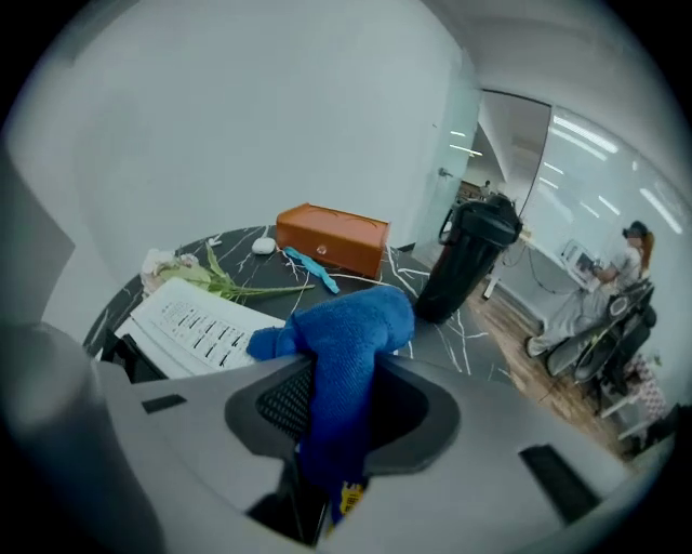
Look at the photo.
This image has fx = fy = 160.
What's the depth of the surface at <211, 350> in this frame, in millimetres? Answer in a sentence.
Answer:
The camera is 98 millimeters from the surface at <211, 350>.
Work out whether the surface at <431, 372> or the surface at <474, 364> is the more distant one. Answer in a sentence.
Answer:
The surface at <474, 364> sits farther back.
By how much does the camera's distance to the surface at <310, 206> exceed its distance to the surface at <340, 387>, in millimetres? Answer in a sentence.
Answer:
The gap is 357 millimeters.
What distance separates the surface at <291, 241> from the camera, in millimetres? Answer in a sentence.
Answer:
The depth is 352 millimeters.
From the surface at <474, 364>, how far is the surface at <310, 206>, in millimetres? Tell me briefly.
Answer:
Straight line: 507 millimeters.
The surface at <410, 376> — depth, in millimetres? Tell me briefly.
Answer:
66 millimeters or so.
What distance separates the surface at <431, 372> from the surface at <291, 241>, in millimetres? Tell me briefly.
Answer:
Best guess: 351 millimeters.
